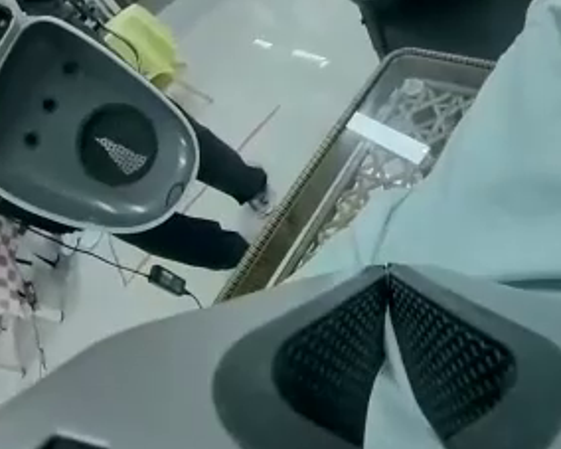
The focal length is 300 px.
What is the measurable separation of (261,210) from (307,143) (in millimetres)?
364

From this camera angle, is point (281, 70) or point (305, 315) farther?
point (281, 70)

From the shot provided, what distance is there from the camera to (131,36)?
1318 mm

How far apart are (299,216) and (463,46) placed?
1.962 feet

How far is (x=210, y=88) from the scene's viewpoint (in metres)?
1.978

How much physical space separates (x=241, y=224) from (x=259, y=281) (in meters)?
1.014

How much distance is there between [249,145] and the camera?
1559mm

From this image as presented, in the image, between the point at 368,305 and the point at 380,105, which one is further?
the point at 380,105

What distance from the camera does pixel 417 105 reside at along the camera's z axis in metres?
0.352

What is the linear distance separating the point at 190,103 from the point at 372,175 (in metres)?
1.972

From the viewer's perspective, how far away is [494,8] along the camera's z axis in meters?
0.508

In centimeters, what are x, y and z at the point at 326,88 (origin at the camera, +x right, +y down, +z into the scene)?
(21.0, -69.0, 142.0)

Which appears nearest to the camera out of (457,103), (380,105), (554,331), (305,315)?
(554,331)

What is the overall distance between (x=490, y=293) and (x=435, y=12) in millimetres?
890

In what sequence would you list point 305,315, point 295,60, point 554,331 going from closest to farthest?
point 554,331, point 305,315, point 295,60

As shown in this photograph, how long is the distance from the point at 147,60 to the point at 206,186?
2.315 feet

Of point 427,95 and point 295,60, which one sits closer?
point 427,95

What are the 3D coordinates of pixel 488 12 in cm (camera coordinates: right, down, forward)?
(53.4, -54.7, 51.6)

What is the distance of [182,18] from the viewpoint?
286.5 centimetres

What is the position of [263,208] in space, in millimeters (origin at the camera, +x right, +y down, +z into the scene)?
(-73, -67, 1366)

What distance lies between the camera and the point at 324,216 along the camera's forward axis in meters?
0.379

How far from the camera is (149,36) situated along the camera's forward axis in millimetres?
1396

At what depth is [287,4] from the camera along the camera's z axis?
6.478ft
